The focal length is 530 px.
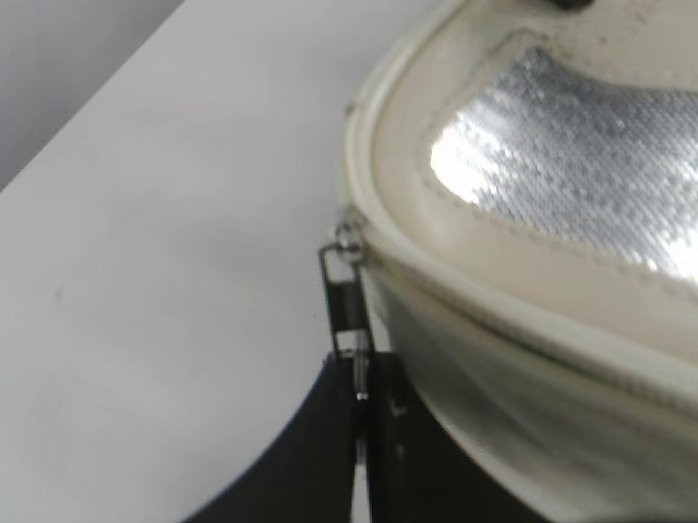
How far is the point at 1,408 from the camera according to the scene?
0.250 meters

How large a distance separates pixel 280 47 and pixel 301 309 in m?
0.182

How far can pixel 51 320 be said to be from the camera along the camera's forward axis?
0.270 m

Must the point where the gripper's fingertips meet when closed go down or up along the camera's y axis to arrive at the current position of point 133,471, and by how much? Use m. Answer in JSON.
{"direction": "down", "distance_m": 0.059}

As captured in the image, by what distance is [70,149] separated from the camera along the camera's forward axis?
33.2 centimetres

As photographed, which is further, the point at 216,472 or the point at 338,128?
the point at 338,128

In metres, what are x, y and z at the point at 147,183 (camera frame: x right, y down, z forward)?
(-0.113, -0.034, 0.304)

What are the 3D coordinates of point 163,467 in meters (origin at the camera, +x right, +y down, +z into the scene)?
(-0.076, 0.092, 0.221)

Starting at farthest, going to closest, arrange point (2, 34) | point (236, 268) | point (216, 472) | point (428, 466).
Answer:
point (2, 34) → point (236, 268) → point (216, 472) → point (428, 466)

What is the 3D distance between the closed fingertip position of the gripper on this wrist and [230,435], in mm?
122

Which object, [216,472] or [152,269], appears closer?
[216,472]

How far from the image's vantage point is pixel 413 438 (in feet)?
0.270

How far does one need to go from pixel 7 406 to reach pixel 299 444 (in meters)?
0.232

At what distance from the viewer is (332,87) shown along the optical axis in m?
0.312

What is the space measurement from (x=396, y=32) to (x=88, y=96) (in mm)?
225

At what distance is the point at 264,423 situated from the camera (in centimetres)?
22.1

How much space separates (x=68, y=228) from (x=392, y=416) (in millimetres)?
268

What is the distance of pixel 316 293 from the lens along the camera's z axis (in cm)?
24.7

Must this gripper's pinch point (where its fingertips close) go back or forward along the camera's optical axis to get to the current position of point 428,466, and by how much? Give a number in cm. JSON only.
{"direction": "back", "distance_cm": 4.5}

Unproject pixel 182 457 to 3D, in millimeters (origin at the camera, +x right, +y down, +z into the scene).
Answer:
(-68, 88, 222)

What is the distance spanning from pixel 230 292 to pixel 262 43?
17.6cm

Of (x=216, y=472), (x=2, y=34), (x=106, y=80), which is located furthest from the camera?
(x=106, y=80)

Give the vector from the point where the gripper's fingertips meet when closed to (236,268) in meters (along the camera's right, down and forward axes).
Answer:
(-0.058, -0.023, 0.143)

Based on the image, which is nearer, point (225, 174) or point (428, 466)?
point (428, 466)

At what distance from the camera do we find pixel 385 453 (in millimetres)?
80

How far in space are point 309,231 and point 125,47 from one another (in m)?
0.241

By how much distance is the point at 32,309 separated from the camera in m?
0.276
